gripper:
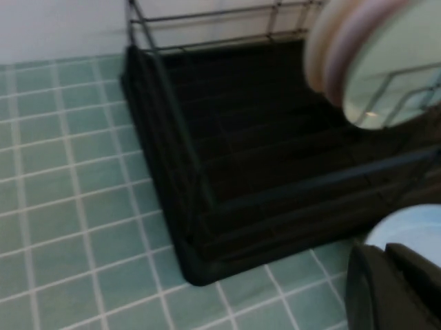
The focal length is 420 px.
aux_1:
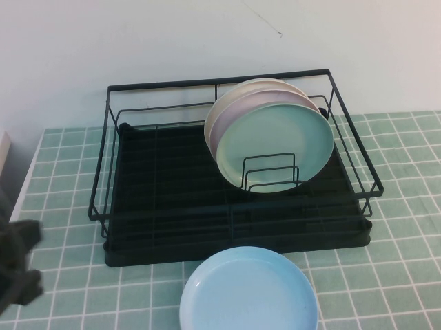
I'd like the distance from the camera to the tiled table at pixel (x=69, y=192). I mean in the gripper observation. 0.416 meters.
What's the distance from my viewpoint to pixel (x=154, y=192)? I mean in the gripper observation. 0.429 meters.
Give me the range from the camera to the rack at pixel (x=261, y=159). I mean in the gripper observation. 0.469 meters.
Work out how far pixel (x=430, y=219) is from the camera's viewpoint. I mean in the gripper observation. 0.423 meters.
